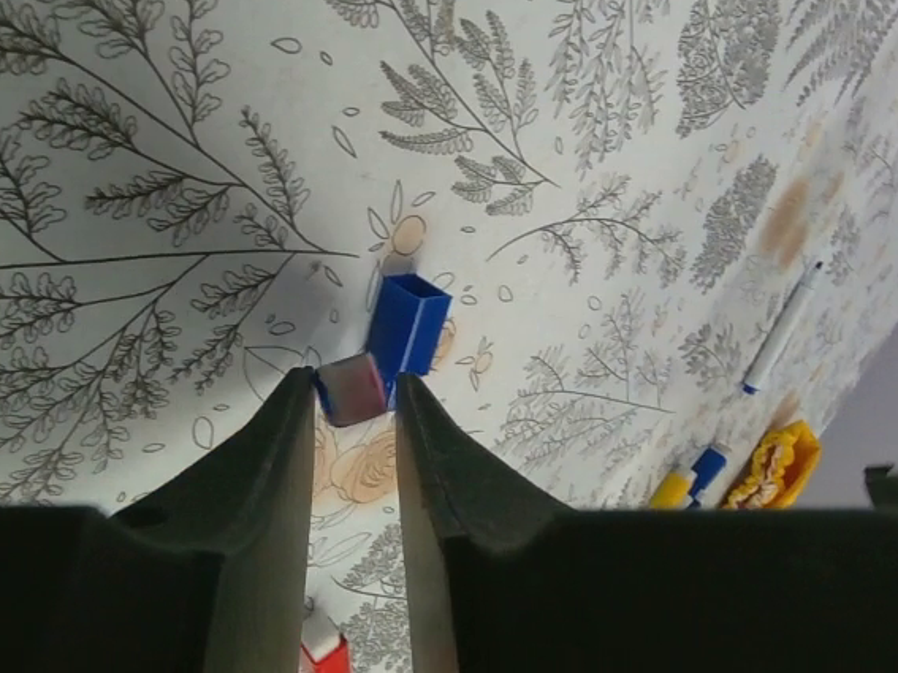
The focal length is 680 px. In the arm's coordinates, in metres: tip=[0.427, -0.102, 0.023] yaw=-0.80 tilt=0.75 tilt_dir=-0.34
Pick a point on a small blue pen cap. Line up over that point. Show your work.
Small blue pen cap: at (407, 320)
Going straight down, the gripper lands at: (359, 385)
Error right in the picture ≈ 0.019 m
Error up in the picture ≈ 0.005 m
Picture right, in the arm's axes = (cos(yaw), sin(yaw)) = (cos(-0.80), sin(-0.80)) = (0.697, -0.717)
Picture up, in the arm's axes = (-sin(yaw), cos(yaw)) = (0.717, 0.697)
Move = error right · picture right + error up · picture up = 0.019 · (0.697, -0.717) + 0.005 · (0.717, 0.697) = (0.017, -0.010) m
Goal = tip + move = (0.427, -0.102) + (0.017, -0.010) = (0.444, -0.112) m
Length of the move = √(0.017² + (-0.010)²) = 0.01972 m
Lined up before moving (within 0.02 m)? 0.01972 < 0.02, so yes
